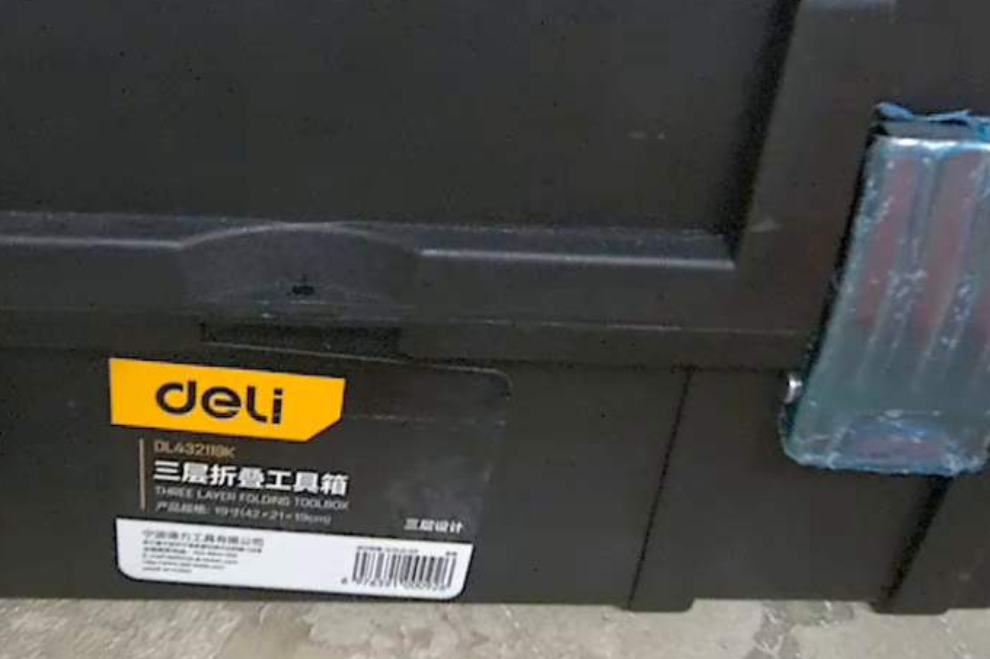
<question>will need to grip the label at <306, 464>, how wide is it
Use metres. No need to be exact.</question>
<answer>0.08 m</answer>
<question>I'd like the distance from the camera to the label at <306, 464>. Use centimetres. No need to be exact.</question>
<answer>22 cm</answer>
